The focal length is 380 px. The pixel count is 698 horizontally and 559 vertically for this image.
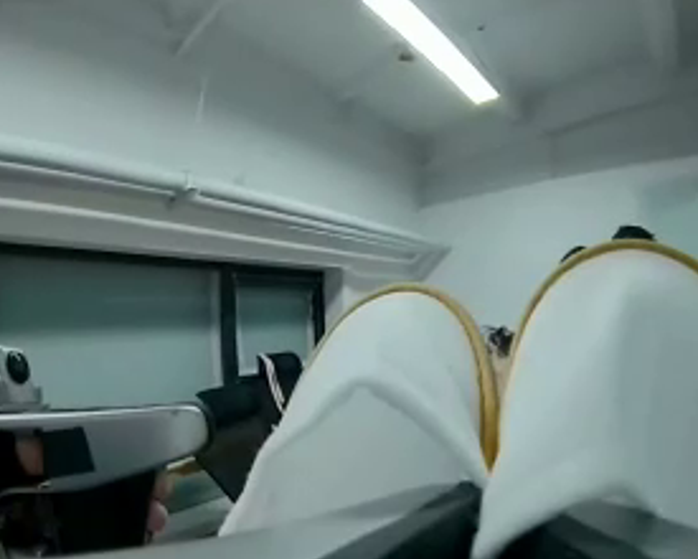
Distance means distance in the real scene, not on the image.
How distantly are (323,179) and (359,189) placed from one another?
1.278 feet

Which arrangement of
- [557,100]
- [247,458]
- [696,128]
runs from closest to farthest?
1. [247,458]
2. [696,128]
3. [557,100]

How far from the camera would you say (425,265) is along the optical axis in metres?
3.883

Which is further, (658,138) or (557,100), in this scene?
(557,100)

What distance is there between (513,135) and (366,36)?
1.623m

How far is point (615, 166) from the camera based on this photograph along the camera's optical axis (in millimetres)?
2541

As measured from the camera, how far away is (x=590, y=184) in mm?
2690

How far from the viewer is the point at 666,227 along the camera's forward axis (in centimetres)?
219.3

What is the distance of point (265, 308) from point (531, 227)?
2.347 m

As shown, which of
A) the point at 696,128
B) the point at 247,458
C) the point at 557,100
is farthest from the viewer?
the point at 557,100

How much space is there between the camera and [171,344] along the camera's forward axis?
2736 mm

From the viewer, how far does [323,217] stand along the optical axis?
267.6cm

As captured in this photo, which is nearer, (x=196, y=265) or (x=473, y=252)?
(x=196, y=265)

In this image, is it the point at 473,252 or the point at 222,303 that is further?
the point at 473,252

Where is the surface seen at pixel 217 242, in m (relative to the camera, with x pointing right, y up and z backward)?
(-0.910, 0.250, -2.761)

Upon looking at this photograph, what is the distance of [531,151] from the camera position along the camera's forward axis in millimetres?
3129

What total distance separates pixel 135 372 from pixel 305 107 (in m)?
2.304

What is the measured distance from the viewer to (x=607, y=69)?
2.560 meters

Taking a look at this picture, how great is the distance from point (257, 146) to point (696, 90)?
346.0 centimetres

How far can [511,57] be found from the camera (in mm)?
2654

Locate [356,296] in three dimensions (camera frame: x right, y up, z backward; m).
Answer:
(0.063, -0.146, -3.486)

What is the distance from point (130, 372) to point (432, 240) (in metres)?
2.582

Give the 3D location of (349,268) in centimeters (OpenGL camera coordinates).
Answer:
(-0.3, 10.0, -347.9)
